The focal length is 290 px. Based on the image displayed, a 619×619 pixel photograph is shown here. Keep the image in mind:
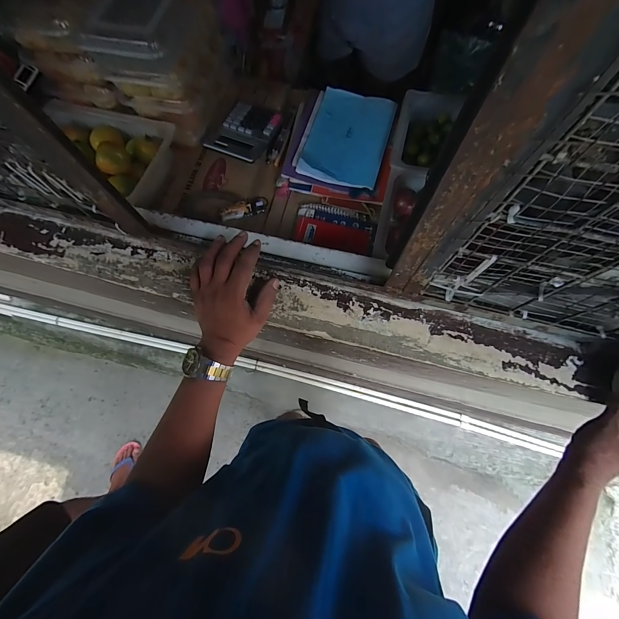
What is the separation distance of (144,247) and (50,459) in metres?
1.615

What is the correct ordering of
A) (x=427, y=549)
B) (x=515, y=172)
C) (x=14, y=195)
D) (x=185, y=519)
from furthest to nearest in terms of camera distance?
(x=14, y=195) → (x=427, y=549) → (x=185, y=519) → (x=515, y=172)

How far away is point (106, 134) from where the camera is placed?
0.558 m

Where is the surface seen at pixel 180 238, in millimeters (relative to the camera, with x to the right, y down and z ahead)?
(-201, -111, 454)

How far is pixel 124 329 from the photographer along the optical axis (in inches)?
56.32

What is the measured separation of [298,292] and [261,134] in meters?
0.369

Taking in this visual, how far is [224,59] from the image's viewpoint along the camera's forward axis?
59.1 cm

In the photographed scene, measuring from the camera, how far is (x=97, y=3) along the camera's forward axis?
17.34 inches

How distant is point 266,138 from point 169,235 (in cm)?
29.2

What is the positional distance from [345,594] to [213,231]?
0.452 m

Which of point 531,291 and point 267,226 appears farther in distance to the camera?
point 267,226

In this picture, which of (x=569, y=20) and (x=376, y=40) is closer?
(x=569, y=20)

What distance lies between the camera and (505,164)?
18.0 centimetres

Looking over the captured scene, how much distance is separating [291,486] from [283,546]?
0.258 ft

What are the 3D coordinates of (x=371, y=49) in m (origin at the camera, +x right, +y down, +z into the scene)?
(0.231, -0.969, 1.088)

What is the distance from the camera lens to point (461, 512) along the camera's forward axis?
124.6cm

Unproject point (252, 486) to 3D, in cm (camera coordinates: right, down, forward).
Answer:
(-6.6, 20.4, 33.5)

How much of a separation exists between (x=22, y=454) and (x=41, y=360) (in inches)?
17.72

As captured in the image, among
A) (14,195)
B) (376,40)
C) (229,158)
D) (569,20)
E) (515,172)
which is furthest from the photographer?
(376,40)

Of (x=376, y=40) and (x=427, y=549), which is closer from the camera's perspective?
(x=427, y=549)

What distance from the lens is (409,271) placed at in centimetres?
33.7

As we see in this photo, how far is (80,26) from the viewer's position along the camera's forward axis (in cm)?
44.1

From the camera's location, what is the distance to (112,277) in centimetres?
44.8
